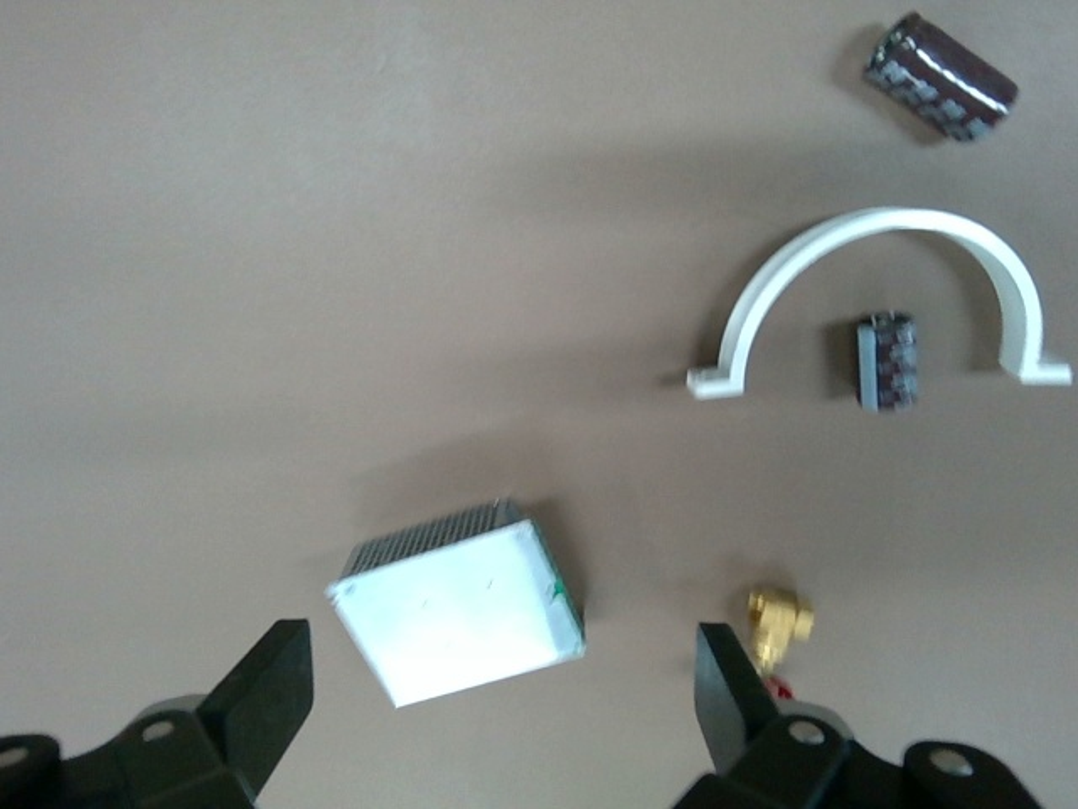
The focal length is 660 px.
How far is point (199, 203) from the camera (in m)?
0.344
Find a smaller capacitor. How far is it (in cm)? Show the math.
Position in the image: (888, 358)
Endpoints: (886, 312), (886, 410)
Size in pixels = 410 - 312 = 98 px
Real size: about 5.3 cm
Depth = focal length * real size / size in pixels = 660 * 5.3 / 98 = 35.7 cm
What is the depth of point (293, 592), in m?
0.434
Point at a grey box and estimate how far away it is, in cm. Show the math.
Position in the image: (458, 612)
Endpoints: (353, 637), (560, 570)
Size in pixels = sqrt((560 - 353)^2 + (637 - 570)^2) = 218 px
Real size: about 13.4 cm
Depth = focal length * real size / size in pixels = 660 * 13.4 / 218 = 40.6 cm
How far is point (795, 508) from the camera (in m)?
0.405
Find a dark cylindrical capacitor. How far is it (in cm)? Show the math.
Position in the image: (942, 80)
Endpoints: (881, 39), (1000, 122)
Size in pixels = sqrt((1000 - 881)^2 + (122 - 39)^2) = 145 px
Real size: about 6.7 cm
Depth = focal length * real size / size in pixels = 660 * 6.7 / 145 = 30.5 cm
